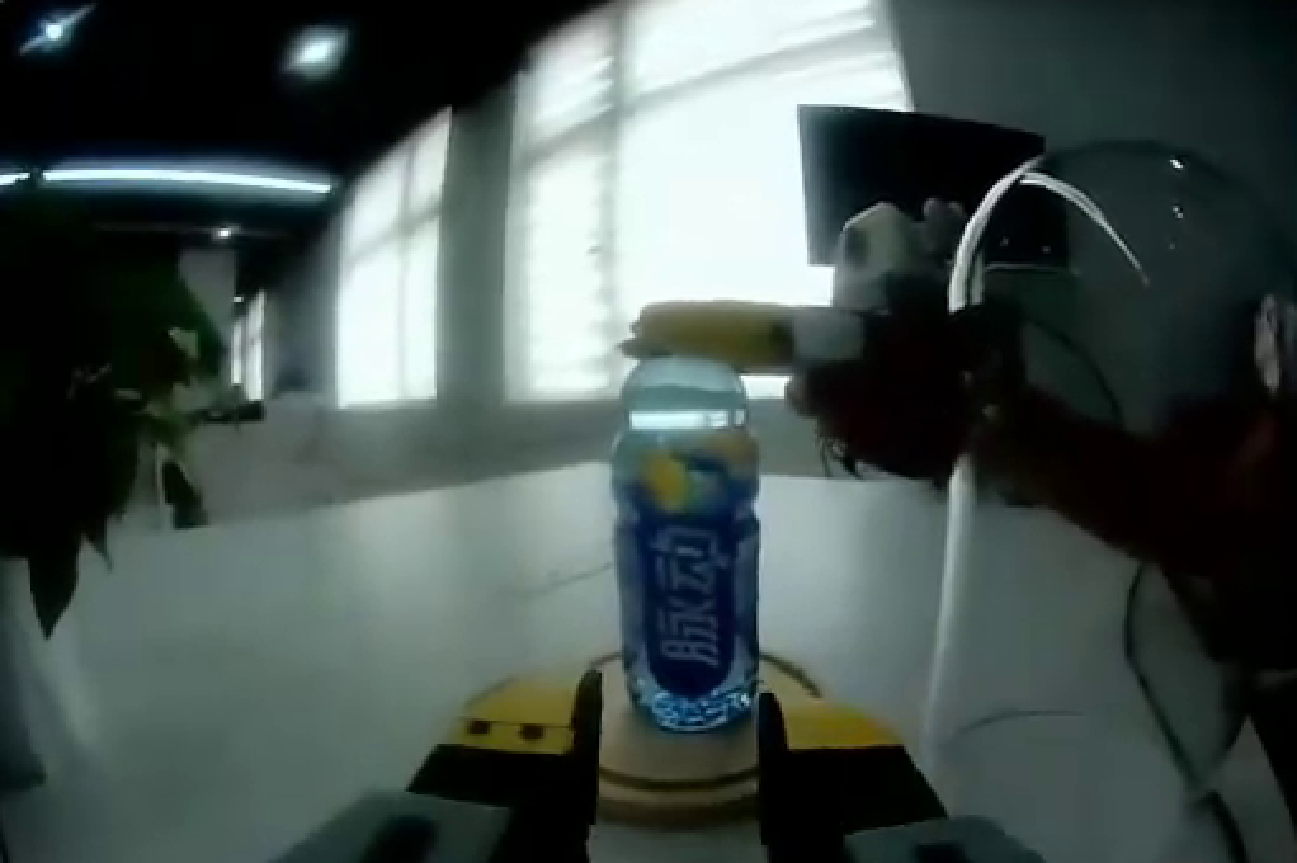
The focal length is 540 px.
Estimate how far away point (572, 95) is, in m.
1.999
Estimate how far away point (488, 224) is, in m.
2.306
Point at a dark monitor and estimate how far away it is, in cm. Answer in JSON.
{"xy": [869, 158], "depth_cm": 99.1}
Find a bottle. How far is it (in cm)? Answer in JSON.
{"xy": [684, 455], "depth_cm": 22.8}
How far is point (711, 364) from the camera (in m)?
0.240
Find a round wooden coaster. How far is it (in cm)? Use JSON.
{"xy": [666, 780], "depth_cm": 20.6}
